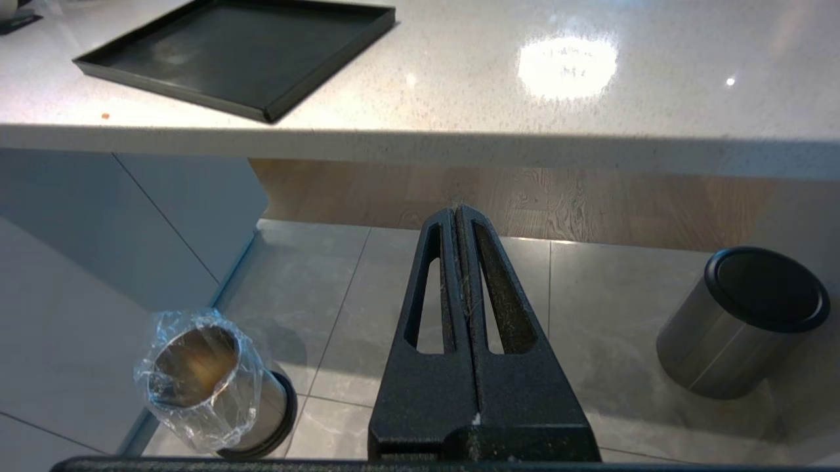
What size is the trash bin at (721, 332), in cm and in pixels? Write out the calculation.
Physical size ~ 34.9 cm
Endpoints: (673, 379), (796, 261)
Apparent size = sqrt((796 - 673)**2 + (379 - 261)**2) = 170 px
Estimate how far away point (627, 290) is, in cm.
110.7
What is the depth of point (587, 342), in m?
1.030
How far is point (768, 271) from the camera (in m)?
0.787
